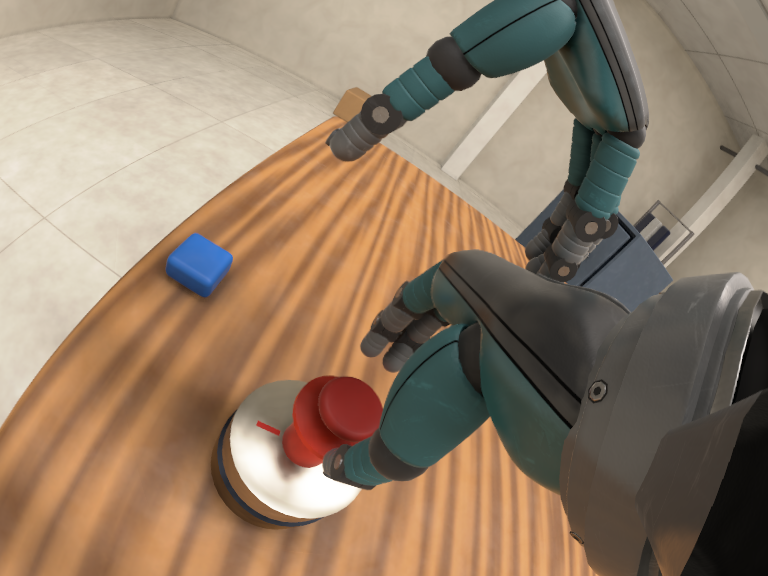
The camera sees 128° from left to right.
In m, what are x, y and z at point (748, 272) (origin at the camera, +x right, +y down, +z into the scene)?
(5.363, -0.228, 2.970)

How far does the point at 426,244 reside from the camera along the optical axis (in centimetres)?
71.8

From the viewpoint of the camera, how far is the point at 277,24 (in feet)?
11.985

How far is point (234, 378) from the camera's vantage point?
29.8 cm

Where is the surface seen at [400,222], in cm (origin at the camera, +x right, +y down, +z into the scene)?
(3.5, -13.9, 71.8)

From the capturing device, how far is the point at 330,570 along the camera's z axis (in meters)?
0.219

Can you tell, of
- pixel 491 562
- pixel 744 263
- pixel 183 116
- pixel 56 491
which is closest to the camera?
pixel 56 491

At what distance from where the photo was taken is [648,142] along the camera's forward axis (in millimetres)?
3855

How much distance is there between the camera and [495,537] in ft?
1.056

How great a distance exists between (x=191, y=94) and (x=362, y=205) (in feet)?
8.612

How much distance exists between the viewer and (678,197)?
4.223m

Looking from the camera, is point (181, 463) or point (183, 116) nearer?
point (181, 463)

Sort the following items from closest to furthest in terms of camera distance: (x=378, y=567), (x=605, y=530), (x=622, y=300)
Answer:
(x=605, y=530), (x=378, y=567), (x=622, y=300)

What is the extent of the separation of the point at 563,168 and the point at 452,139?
5.736 ft

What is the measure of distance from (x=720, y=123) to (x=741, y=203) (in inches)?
54.53

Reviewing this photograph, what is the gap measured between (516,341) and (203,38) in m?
5.504

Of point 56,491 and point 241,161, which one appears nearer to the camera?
point 56,491

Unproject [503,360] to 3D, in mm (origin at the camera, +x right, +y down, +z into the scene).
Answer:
(26, 16, 70)

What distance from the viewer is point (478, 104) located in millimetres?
4109

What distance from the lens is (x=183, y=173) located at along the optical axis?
1.598m

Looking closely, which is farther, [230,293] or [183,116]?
[183,116]

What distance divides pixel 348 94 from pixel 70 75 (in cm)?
291.6

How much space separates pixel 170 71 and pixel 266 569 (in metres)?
3.608
